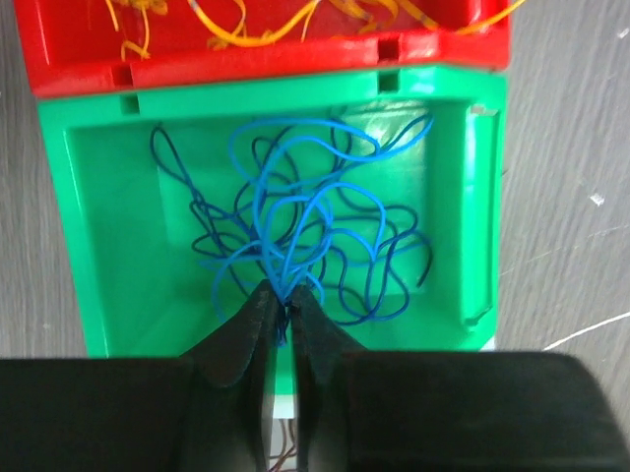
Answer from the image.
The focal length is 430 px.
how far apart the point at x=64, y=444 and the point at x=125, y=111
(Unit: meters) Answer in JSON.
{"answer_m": 0.139}
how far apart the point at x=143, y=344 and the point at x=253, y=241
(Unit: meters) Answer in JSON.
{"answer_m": 0.073}
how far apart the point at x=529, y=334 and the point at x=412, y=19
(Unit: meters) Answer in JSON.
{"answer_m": 0.179}
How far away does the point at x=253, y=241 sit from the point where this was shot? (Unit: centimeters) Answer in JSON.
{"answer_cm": 22.2}
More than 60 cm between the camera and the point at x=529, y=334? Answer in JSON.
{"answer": false}
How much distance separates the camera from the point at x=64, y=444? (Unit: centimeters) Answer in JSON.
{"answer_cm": 2.9}
